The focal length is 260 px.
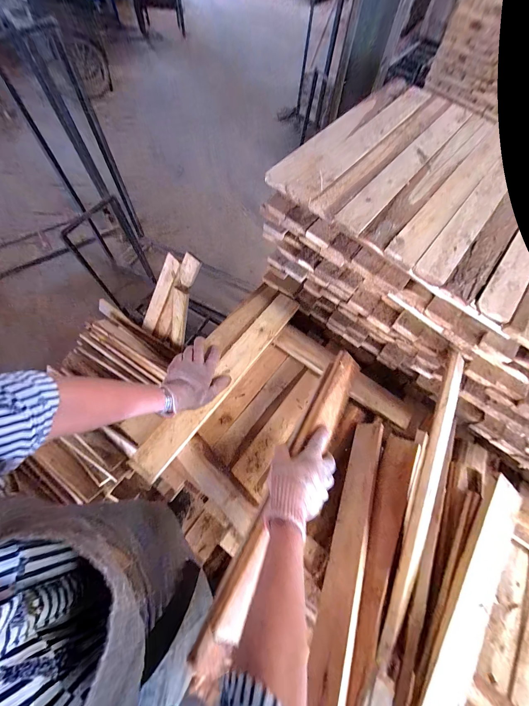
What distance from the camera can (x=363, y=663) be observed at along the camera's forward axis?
1.260 feet

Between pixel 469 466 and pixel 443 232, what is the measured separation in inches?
18.62

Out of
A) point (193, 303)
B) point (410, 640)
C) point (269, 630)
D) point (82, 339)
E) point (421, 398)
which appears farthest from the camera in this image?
point (193, 303)

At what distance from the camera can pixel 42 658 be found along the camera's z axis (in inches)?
5.97

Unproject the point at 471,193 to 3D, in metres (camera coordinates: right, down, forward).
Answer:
(0.377, -0.290, 0.474)

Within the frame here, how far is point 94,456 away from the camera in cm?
94.2

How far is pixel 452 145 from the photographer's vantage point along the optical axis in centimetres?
52.2

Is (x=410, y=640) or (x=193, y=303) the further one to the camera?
(x=193, y=303)

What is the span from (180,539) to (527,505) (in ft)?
2.590

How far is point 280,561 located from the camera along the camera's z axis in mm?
317

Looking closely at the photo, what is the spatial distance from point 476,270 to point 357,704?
655mm

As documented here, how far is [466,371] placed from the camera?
19.23 inches

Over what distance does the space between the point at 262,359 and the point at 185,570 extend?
48.1 cm

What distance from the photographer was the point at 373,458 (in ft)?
1.784

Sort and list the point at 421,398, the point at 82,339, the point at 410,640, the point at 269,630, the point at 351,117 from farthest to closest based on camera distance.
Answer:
the point at 82,339 > the point at 421,398 > the point at 351,117 > the point at 410,640 > the point at 269,630

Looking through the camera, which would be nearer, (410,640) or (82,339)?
(410,640)

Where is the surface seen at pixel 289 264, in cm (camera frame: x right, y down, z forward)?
(5.8, -20.9, 61.4)

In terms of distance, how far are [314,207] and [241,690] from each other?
598mm

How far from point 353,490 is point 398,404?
23.4 centimetres

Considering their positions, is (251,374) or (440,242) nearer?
(440,242)

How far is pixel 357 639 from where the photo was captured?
1.307ft

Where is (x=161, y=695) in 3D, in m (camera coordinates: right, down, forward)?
(-0.141, 0.469, 0.357)

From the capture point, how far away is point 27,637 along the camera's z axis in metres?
0.157
